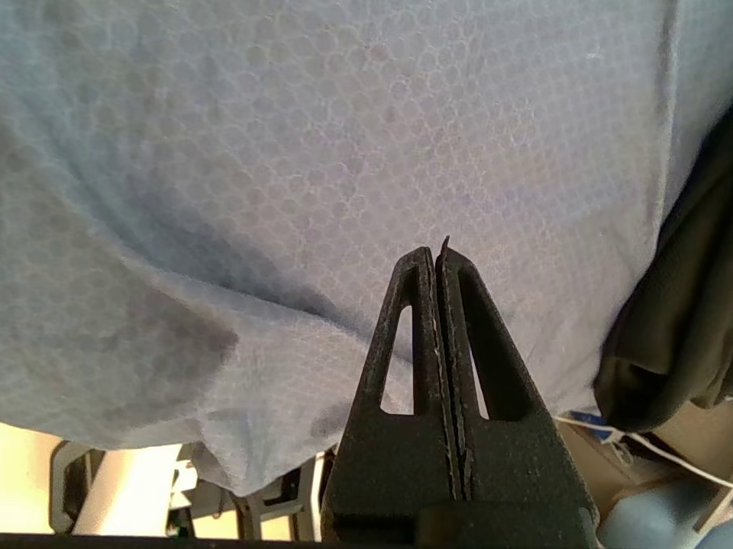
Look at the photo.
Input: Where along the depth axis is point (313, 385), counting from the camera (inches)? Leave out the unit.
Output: 9.6
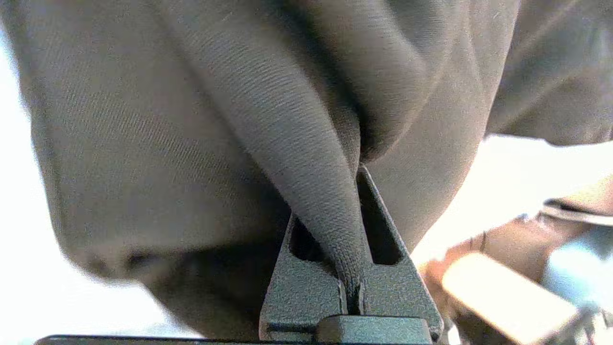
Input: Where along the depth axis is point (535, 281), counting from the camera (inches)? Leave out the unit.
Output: 48.1
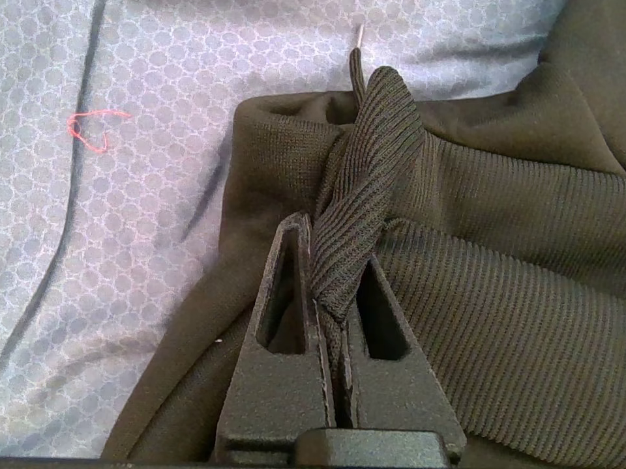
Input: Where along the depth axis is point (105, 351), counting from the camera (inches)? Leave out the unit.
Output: 6.8
